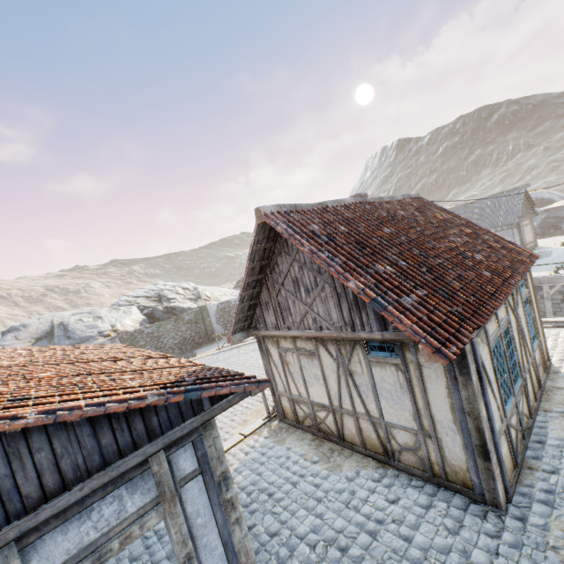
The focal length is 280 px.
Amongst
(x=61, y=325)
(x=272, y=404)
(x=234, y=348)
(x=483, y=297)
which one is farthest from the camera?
(x=61, y=325)

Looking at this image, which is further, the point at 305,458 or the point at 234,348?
the point at 234,348

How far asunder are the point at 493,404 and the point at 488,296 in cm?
198

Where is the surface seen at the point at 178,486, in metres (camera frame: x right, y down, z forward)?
(-1.31, 2.58, 3.57)

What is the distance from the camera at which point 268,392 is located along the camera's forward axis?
37.1ft

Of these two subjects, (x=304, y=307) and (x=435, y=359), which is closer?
(x=435, y=359)

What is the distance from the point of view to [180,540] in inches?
137

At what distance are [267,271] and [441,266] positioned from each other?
3.95 meters

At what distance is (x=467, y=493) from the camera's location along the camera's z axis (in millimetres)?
4914

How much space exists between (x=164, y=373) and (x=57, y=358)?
173 inches

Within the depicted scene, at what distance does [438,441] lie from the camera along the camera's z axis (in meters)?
5.14

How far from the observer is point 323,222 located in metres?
6.38

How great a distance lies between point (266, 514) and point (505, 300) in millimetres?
6643

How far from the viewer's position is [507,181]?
77.8m

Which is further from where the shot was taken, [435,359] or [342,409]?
[342,409]

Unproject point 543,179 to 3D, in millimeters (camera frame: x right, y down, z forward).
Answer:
(62369, -24506, 67312)

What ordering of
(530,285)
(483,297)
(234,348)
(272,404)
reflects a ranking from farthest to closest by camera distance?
1. (234,348)
2. (272,404)
3. (530,285)
4. (483,297)

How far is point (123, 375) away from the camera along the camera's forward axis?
493 centimetres

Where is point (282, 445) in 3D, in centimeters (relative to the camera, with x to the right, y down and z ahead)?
(1, 450, 776)

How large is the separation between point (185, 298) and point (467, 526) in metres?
30.7

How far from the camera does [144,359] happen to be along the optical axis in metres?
7.44

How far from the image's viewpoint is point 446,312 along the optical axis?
15.0 ft

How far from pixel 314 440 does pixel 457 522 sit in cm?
364
